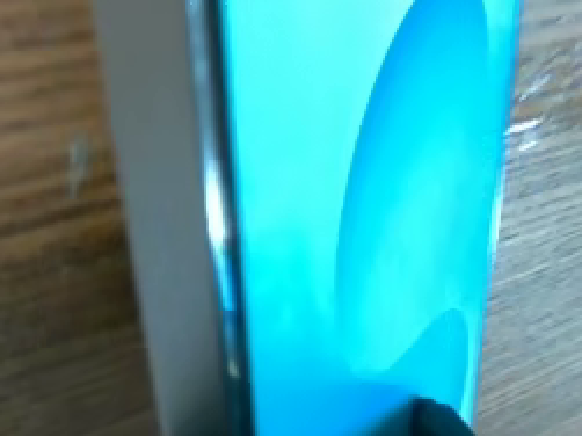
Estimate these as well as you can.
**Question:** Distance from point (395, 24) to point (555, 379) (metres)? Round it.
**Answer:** approx 0.11 metres

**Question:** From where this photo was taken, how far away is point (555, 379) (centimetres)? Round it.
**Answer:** About 16 centimetres.

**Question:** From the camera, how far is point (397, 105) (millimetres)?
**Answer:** Roughly 83 millimetres from the viewpoint.

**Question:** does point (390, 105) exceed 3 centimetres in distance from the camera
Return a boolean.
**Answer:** true

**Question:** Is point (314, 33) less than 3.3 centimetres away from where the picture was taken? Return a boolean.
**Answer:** false

